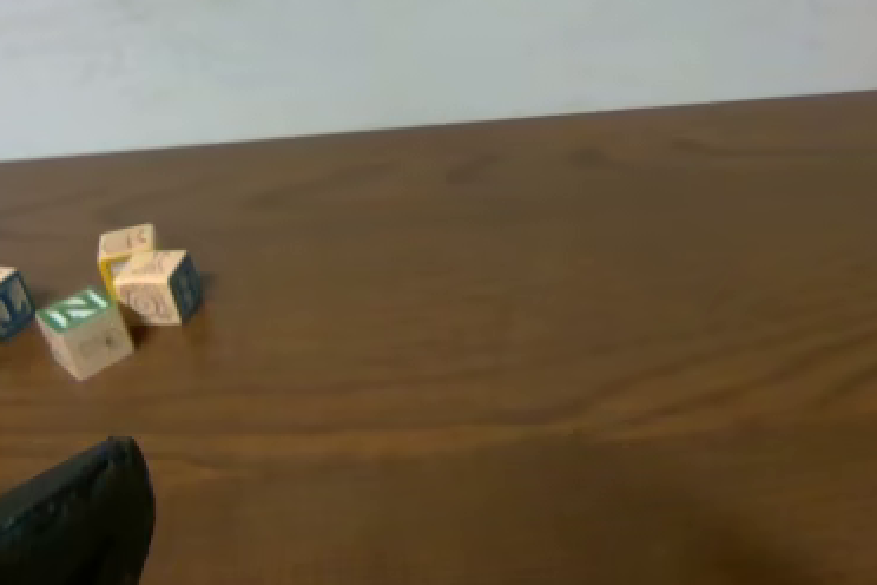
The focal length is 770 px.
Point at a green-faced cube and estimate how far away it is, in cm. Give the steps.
Location: (83, 326)
Endpoints: (71, 298), (102, 370)
Apparent size = √((102 − 71)² + (370 − 298)²) = 78 px
Actual size ≈ 3.8 cm
Distance from the camera = focal length × actual size / apparent size = 770 × 3.8 / 78 = 37.5 cm
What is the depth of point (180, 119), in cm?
60.0
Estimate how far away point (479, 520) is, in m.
0.291
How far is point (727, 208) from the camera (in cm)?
47.9
